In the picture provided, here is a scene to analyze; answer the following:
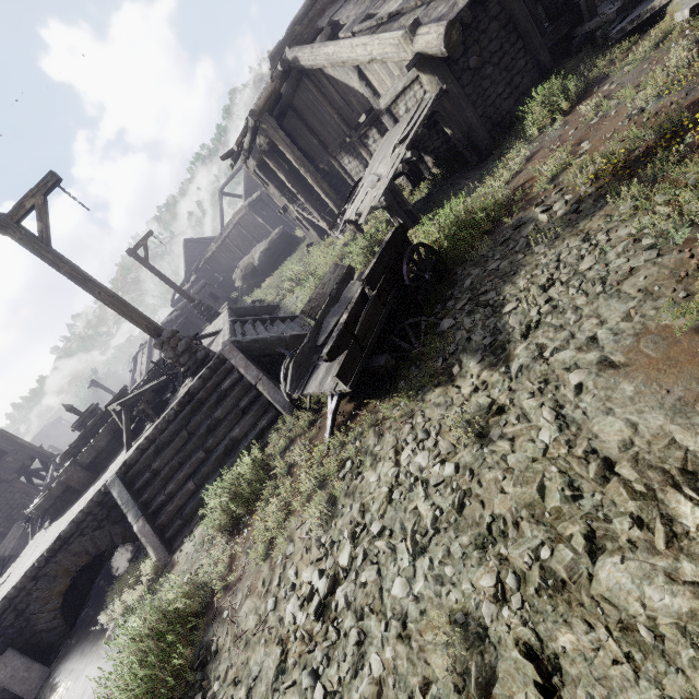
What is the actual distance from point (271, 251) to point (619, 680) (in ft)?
89.5

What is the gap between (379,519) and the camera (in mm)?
3561

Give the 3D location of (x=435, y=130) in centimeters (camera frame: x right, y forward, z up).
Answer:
(232, 945, 592)

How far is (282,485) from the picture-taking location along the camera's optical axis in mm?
5395

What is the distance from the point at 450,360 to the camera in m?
4.41

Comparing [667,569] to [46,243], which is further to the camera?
[46,243]

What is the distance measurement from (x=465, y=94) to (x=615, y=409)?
863 centimetres

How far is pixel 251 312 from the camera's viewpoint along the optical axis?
50.9 feet

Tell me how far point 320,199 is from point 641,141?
13.3 m

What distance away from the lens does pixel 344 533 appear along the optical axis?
3.78 meters

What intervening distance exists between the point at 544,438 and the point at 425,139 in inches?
385

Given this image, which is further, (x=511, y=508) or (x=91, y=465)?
(x=91, y=465)

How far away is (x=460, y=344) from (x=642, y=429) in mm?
2250

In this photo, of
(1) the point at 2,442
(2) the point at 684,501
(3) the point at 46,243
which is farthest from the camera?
(1) the point at 2,442

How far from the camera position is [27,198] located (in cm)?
680

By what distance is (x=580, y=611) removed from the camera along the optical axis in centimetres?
204

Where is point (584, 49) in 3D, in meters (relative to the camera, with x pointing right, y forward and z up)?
(5.67, 8.42, 7.22)

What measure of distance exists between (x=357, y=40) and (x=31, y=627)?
15.8m

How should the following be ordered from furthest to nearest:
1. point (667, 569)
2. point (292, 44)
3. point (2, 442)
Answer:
point (2, 442), point (292, 44), point (667, 569)

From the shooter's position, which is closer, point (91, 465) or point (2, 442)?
point (91, 465)

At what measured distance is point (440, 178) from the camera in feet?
30.8

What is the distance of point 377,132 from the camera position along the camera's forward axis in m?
11.3

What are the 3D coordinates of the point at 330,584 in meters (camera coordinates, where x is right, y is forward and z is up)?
(-0.19, 3.41, -2.30)
